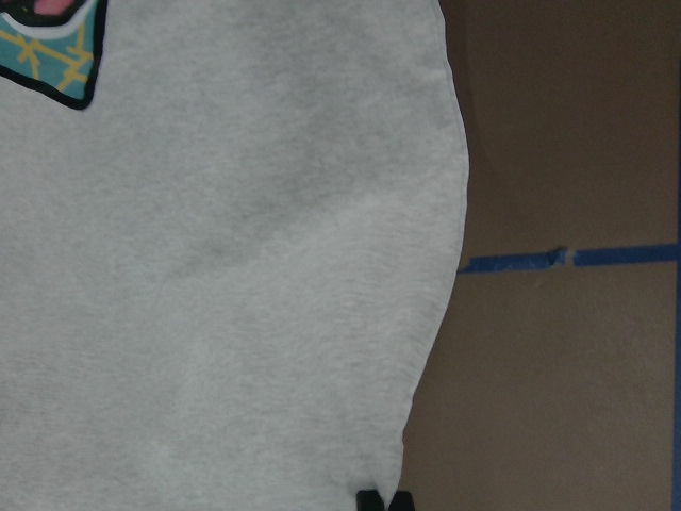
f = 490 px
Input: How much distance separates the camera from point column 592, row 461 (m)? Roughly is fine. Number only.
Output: 0.32
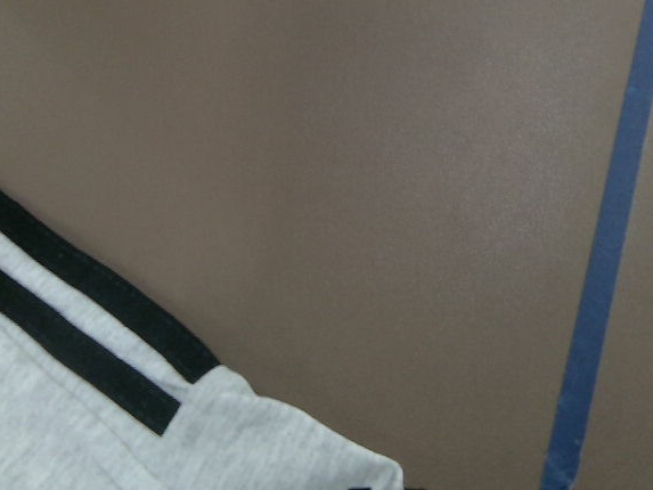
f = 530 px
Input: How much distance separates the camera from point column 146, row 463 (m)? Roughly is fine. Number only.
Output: 0.17
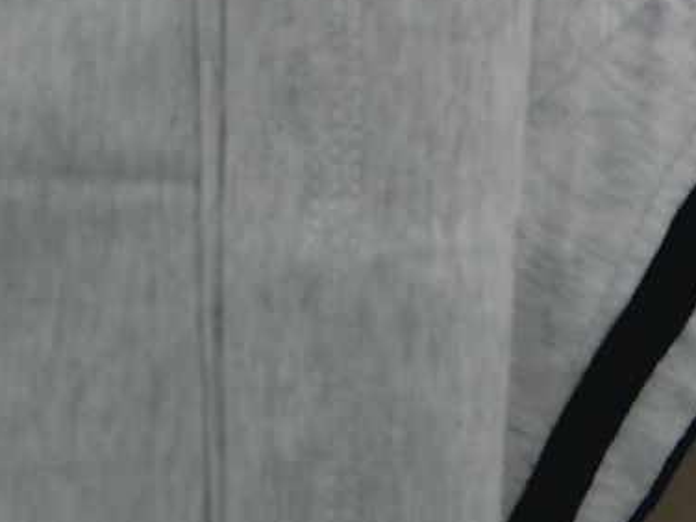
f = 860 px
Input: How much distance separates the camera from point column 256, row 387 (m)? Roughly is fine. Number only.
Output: 0.15
